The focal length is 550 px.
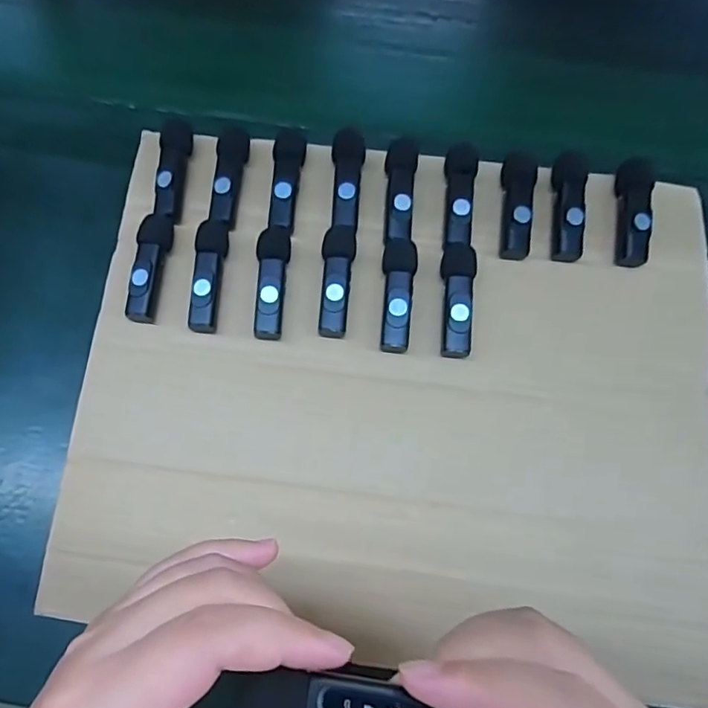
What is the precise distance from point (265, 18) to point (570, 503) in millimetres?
687

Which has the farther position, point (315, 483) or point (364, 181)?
point (364, 181)

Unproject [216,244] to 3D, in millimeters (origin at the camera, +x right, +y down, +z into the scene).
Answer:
(-81, -63, 322)

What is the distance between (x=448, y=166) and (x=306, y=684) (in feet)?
0.971

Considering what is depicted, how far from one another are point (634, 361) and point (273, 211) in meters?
0.223

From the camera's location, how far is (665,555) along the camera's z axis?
0.969 ft

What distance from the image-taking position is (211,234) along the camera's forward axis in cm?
32.4

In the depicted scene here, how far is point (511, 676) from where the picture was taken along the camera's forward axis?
152 millimetres

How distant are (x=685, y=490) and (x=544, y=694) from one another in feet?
0.659

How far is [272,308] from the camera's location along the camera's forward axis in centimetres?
30.9

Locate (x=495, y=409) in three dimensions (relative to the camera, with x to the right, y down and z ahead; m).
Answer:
(0.078, 0.032, 0.317)

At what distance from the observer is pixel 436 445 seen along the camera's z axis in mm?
308

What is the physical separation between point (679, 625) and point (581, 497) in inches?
2.93

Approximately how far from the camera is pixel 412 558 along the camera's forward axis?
0.282 metres

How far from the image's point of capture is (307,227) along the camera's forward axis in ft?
1.110

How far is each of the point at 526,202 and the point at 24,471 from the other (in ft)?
1.133

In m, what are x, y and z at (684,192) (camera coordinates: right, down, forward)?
(0.193, -0.093, 0.362)

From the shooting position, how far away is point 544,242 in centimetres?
35.1

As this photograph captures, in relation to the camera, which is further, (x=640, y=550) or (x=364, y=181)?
(x=364, y=181)

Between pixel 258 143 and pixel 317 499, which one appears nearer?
pixel 317 499

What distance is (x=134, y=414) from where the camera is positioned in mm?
298
